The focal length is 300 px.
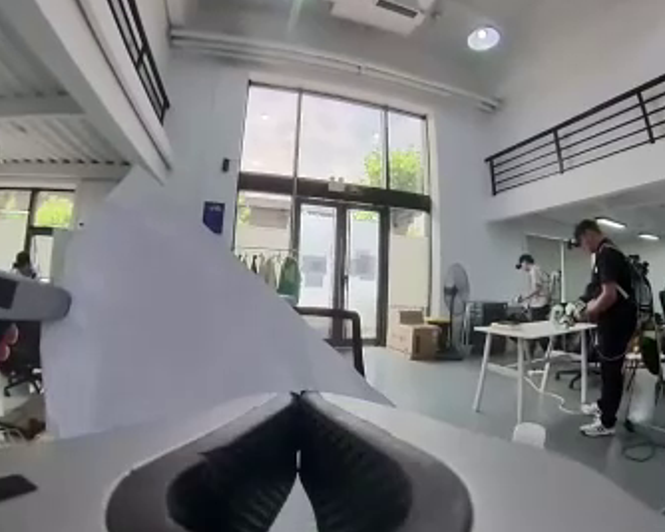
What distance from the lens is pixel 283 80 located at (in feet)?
16.551

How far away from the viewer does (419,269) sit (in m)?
6.096

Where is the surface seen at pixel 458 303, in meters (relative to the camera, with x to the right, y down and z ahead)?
(2.264, 0.690, 5.281)

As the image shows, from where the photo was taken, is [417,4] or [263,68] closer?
[417,4]

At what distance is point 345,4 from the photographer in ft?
13.796

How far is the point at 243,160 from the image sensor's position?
4.887 metres

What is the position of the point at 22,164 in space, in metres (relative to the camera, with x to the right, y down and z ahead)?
(-5.516, -1.747, 3.585)

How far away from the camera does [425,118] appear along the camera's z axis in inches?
248.97

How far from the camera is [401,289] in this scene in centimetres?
593.5

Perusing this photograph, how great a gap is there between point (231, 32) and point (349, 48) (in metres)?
2.301

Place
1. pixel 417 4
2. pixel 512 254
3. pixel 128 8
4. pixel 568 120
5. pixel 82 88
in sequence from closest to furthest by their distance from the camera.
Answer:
1. pixel 82 88
2. pixel 128 8
3. pixel 417 4
4. pixel 568 120
5. pixel 512 254

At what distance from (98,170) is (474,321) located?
7.139 meters

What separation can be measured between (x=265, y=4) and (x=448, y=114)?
4562 mm

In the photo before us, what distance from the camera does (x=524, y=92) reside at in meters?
5.422

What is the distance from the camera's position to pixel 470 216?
6.187 meters

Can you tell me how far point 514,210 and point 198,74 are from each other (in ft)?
22.256

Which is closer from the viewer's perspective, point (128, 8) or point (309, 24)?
point (128, 8)
